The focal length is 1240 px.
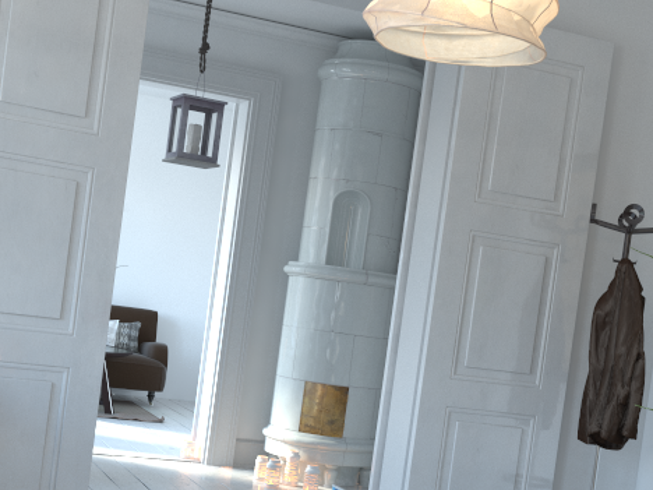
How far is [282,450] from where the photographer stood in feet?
24.7

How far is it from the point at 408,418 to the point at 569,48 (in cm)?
165

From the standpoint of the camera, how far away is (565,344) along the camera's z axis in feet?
16.9

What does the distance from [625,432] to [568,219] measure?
931mm

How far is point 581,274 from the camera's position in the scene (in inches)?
203

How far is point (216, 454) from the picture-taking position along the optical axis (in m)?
7.79

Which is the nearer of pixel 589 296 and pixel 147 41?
pixel 589 296

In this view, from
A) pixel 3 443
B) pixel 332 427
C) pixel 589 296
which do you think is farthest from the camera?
pixel 332 427

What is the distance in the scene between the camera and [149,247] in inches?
462

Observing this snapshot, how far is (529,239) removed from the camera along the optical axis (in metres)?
5.08

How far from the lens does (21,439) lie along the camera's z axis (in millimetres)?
4347

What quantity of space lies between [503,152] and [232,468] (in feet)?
11.5

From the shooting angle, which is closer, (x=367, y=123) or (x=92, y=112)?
(x=92, y=112)

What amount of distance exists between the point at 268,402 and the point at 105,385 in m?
2.39

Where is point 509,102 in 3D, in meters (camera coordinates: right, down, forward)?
(0.74, -0.57, 5.05)

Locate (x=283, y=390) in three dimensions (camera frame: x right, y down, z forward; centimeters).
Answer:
(-26, 90, 760)

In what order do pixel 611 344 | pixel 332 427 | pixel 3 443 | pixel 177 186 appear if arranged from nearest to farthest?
1. pixel 3 443
2. pixel 611 344
3. pixel 332 427
4. pixel 177 186

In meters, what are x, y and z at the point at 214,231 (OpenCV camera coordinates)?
(-1.08, -0.13, 11.94)

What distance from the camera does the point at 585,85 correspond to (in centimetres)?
517

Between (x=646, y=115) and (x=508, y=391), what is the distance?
136cm

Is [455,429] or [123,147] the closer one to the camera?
[123,147]

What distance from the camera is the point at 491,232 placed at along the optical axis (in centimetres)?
502

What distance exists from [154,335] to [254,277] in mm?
3831
